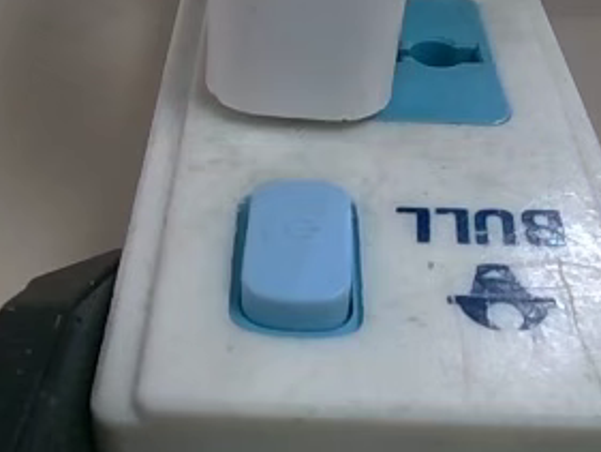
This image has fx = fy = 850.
Q1. what's the real distance the spot at pixel (84, 333) to the power strip seen at (460, 277)
a. 15 centimeters
b. 4 centimeters
c. 8 centimeters
A1. b. 4 centimeters

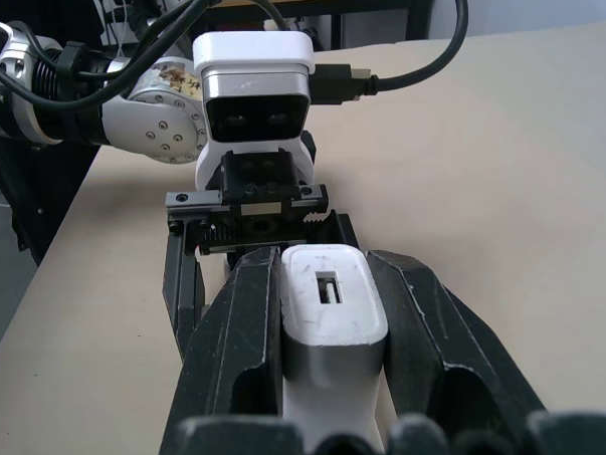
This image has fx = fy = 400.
Q2. what's the real distance the spot at pixel (64, 93) to the white charger seen at (330, 315)
a. 23 centimeters
b. 11 centimeters
c. 5 centimeters
d. 2 centimeters
A2. a. 23 centimeters

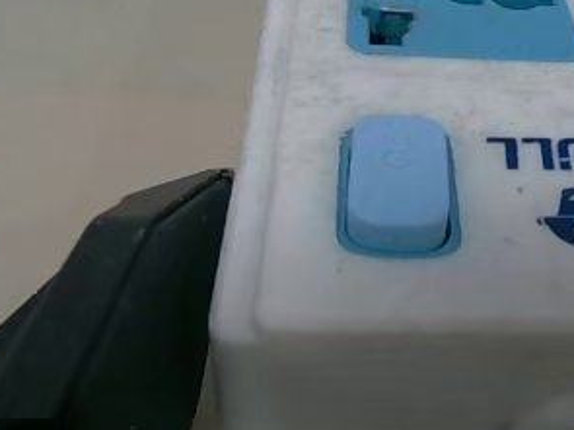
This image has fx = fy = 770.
Q3. what's the real distance the spot at pixel (246, 185) to the power strip seen at (460, 61)
a. 2 centimeters
b. 3 centimeters
c. 7 centimeters
A3. b. 3 centimeters

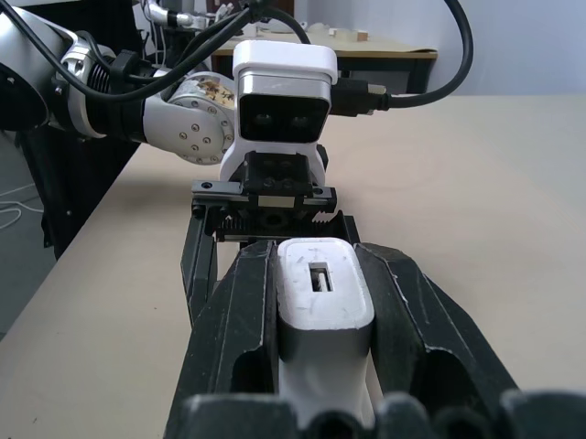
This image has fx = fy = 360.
Q4. what's the real distance the spot at pixel (56, 282) to the white charger seen at (320, 292)
a. 20 centimeters
b. 41 centimeters
A4. a. 20 centimeters

